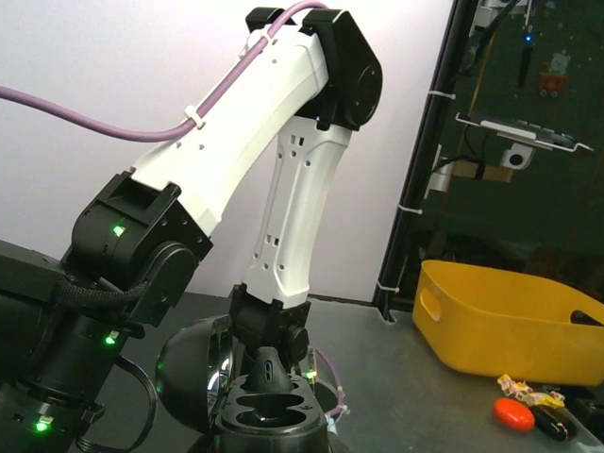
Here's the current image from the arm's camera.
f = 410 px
the spot at (256, 307) camera range = 434 mm
the spot at (494, 35) camera depth = 704 mm
farther from lens, the spot at (574, 172) or the spot at (377, 190) = the spot at (574, 172)
depth of the spot at (355, 259) = 799 mm
the spot at (595, 345) observed depth = 641 mm
the spot at (364, 129) distance to camera = 724 mm
